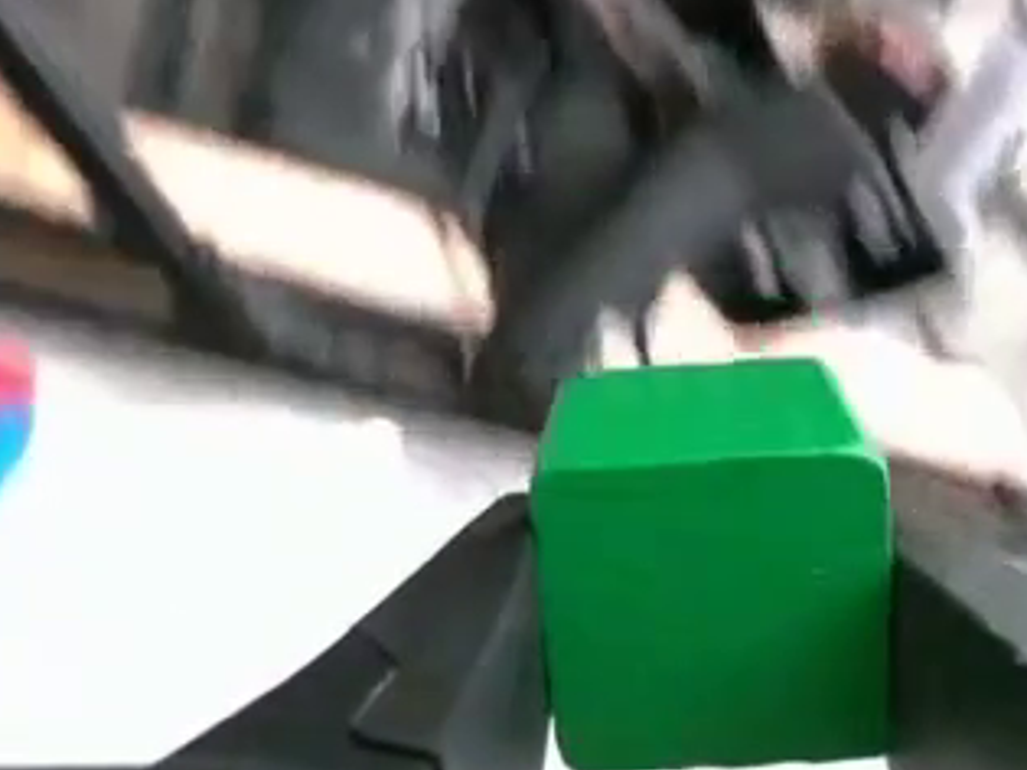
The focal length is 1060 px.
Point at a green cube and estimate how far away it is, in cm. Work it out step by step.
Location: (715, 559)
Endpoints: (535, 573), (890, 555)
Apparent span = sqrt((890 - 535)**2 + (573 - 555)**2) = 355 px
Physical span ~ 3.0 cm
Distance from the camera = focal length * physical span / apparent span = 1060 * 3.0 / 355 = 9.0 cm
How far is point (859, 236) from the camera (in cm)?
20.3
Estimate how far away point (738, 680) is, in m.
0.09
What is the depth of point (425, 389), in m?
0.52
